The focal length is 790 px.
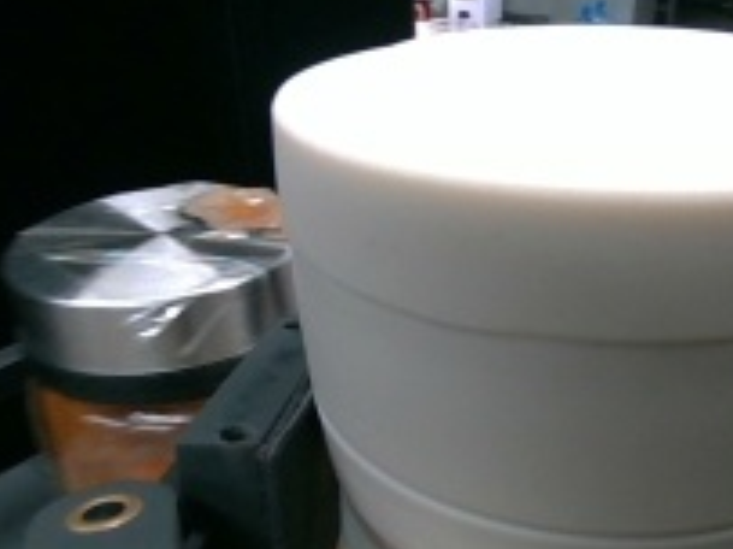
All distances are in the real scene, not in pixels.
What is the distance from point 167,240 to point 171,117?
4.080 ft

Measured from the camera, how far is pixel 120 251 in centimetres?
15.7

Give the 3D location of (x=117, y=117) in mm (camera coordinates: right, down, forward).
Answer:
(-395, -254, 1375)

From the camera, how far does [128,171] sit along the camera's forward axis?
4.635 feet

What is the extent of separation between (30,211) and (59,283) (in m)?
1.25

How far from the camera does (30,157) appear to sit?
1.29m

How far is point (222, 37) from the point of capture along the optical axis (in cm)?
115.9

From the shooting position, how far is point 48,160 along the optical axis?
4.311 feet

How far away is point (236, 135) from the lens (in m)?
1.19

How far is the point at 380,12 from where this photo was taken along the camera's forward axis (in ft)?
4.06

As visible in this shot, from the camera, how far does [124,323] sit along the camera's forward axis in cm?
14.1

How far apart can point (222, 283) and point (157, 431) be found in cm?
2.8

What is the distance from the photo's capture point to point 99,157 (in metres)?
1.37

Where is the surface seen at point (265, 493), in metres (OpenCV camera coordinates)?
(-0.009, 0.020, 0.073)

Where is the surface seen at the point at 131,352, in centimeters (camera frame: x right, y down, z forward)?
(-3.9, 1.3, 14.2)

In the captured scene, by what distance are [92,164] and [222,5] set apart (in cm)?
39.0
